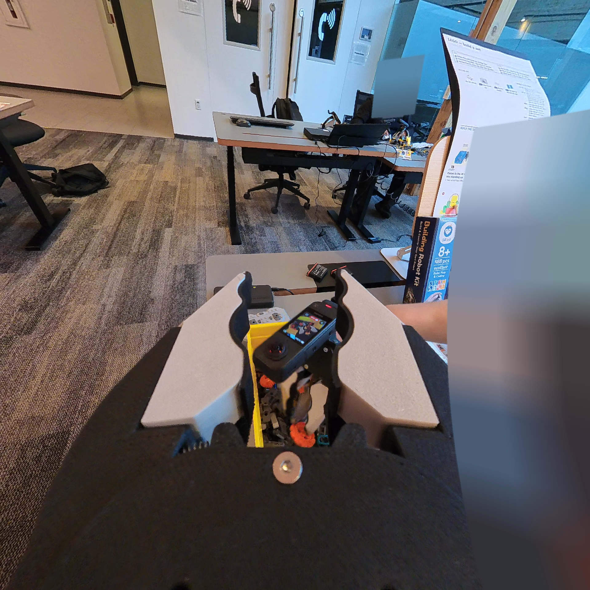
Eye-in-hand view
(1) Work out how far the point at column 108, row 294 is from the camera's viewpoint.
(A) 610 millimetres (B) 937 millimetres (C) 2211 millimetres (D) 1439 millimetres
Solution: D
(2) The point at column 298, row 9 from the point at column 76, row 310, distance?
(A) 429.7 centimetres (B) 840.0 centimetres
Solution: A
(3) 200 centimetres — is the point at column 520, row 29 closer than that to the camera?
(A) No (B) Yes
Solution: A
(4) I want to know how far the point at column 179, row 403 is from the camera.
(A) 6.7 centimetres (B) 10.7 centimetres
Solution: A
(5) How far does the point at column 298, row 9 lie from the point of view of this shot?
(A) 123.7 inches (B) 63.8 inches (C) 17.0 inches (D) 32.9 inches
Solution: A
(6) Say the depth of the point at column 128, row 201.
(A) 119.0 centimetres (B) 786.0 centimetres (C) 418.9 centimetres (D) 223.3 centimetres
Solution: D
